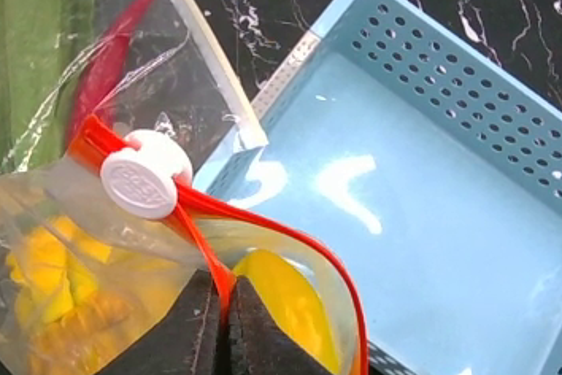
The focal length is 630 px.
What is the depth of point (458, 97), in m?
0.456
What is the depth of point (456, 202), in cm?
47.8
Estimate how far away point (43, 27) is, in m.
0.393
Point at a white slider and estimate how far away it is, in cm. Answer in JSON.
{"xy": [138, 173], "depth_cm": 11.4}
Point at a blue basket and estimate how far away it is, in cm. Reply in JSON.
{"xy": [499, 240], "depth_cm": 47.6}
